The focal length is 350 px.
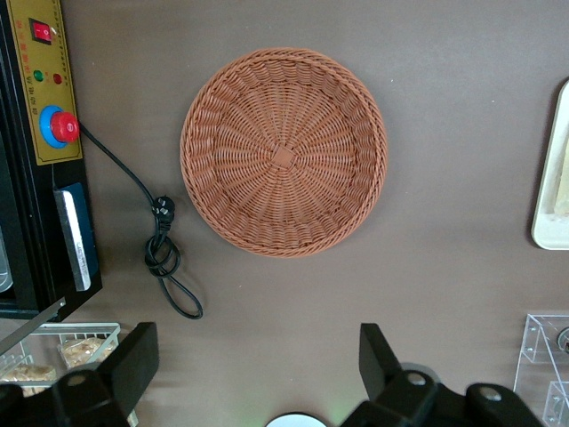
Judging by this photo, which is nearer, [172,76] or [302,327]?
[172,76]

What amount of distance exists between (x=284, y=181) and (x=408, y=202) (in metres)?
0.199

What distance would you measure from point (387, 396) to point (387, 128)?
0.477 metres

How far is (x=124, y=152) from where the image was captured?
0.549 m

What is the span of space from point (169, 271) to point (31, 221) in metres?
0.207

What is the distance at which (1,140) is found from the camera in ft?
1.360

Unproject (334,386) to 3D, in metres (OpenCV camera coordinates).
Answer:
(0.091, 0.319, 0.651)

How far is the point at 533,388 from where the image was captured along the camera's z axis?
0.626 meters

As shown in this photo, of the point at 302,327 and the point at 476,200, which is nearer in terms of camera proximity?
the point at 476,200

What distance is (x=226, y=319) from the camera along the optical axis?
2.047ft

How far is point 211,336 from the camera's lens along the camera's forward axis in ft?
2.084

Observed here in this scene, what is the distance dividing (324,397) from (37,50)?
28.23 inches

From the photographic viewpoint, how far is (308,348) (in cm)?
63.1

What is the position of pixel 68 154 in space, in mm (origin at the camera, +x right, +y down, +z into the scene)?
(-321, -94, 503)

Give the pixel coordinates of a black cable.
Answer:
(164, 258)

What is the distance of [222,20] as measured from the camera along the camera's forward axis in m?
0.490

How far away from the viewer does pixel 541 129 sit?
507 mm

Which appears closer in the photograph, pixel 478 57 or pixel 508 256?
pixel 478 57
